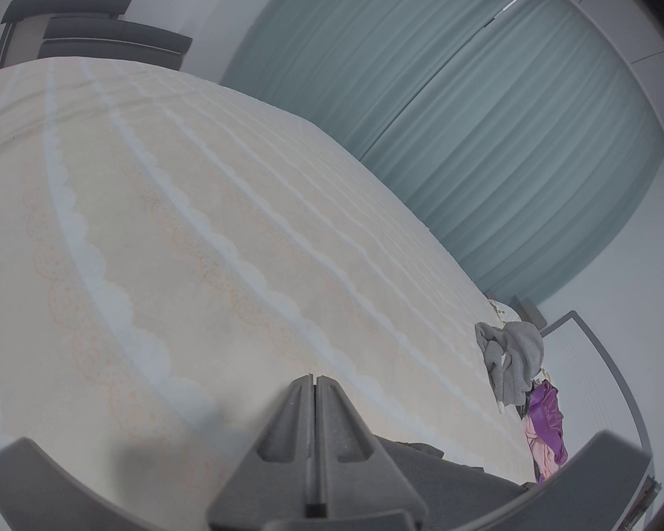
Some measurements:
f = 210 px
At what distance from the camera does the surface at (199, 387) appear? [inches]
About 2.8 in
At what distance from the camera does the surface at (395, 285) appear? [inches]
About 10.4 in
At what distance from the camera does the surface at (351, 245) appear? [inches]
About 10.1 in
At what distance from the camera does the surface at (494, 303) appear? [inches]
About 42.6 in
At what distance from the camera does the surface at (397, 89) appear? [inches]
About 43.4 in
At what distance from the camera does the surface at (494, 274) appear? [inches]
About 51.4 in
